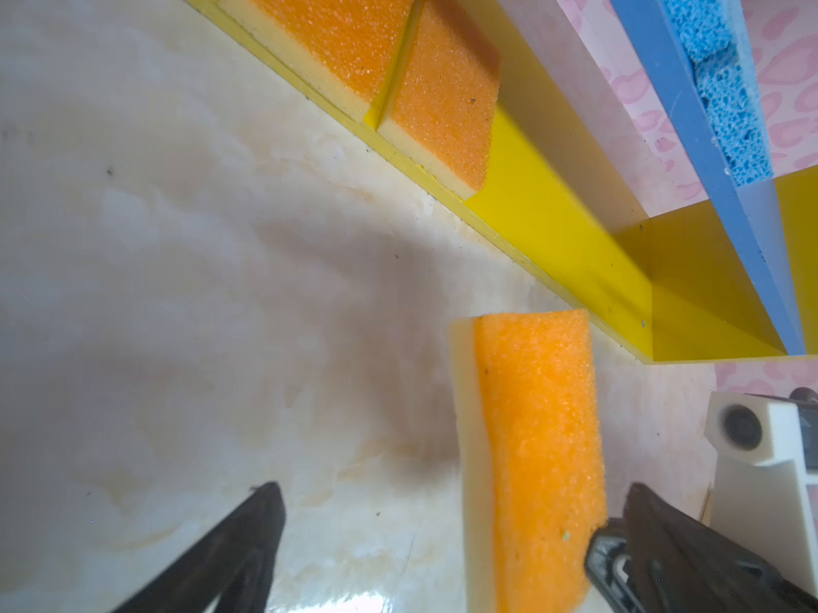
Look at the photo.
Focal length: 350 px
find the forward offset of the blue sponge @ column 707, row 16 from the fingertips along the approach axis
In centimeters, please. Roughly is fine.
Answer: About 10 centimeters.
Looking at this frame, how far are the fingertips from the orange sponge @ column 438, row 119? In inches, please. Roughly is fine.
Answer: About 7 inches.
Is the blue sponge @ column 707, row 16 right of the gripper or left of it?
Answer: Right.
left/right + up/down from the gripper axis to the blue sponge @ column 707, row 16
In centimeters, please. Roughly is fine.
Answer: Right: 10 centimeters and up: 12 centimeters.
